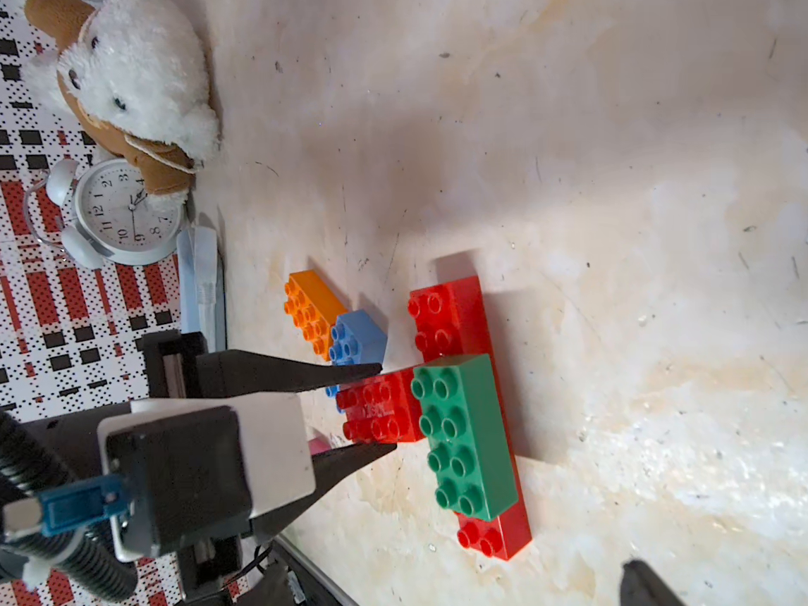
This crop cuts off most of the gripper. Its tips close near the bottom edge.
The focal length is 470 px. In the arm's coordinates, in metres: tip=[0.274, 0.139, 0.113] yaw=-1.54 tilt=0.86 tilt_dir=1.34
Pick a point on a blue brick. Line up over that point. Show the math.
Blue brick: at (354, 337)
Spot straight below the gripper: (684, 427)
Offset right in the picture: about -0.195 m
Offset up in the picture: about -0.009 m, ignoring height (the point only appears above the landing spot because of the viewpoint)
Picture right, in the arm's axes = (cos(yaw), sin(yaw)) = (cos(-1.54), sin(-1.54)) = (0.031, -1.000)
Picture up, in the arm's axes = (-sin(yaw), cos(yaw)) = (1.000, 0.031)
Move = offset right * picture right + offset up * picture up = -0.195 * (0.031, -1.000) + (-0.009) * (1.000, 0.031) = (-0.015, 0.195) m
Target = tip + move = (0.274, 0.139) + (-0.015, 0.195) = (0.259, 0.334) m
Length of the move = sqrt((-0.015)^2 + 0.195^2) = 0.196 m
Lined up already (within 0.02 m)? 0.196 >= 0.02, so no
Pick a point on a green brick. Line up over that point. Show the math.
Green brick: at (467, 435)
Spot straight below the gripper: (684, 427)
Offset right in the picture: about -0.077 m
Offset up in the picture: about -0.022 m
Picture right, in the arm's axes = (cos(yaw), sin(yaw)) = (cos(-1.54), sin(-1.54)) = (0.031, -1.000)
Picture up, in the arm's axes = (-sin(yaw), cos(yaw)) = (1.000, 0.031)
Move = offset right * picture right + offset up * picture up = -0.077 * (0.031, -1.000) + (-0.022) * (1.000, 0.031) = (-0.024, 0.076) m
Target = tip + move = (0.274, 0.139) + (-0.024, 0.076) = (0.250, 0.215) m
Length of the move = sqrt((-0.024)^2 + 0.076^2) = 0.080 m
Lined up already (within 0.02 m)? 0.080 >= 0.02, so no
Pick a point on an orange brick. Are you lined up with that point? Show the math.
Orange brick: at (311, 311)
Spot straight below the gripper: (684, 427)
Offset right in the picture: about -0.249 m
Offset up in the picture: about -0.002 m
Picture right, in the arm's axes = (cos(yaw), sin(yaw)) = (cos(-1.54), sin(-1.54)) = (0.031, -1.000)
Picture up, in the arm's axes = (-sin(yaw), cos(yaw)) = (1.000, 0.031)
Move = offset right * picture right + offset up * picture up = -0.249 * (0.031, -1.000) + (-0.002) * (1.000, 0.031) = (-0.010, 0.249) m
Target = tip + move = (0.274, 0.139) + (-0.010, 0.249) = (0.264, 0.388) m
Length of the move = sqrt((-0.010)^2 + 0.249^2) = 0.249 m
Lined up (within 0.02 m)? 0.249 >= 0.02, so no
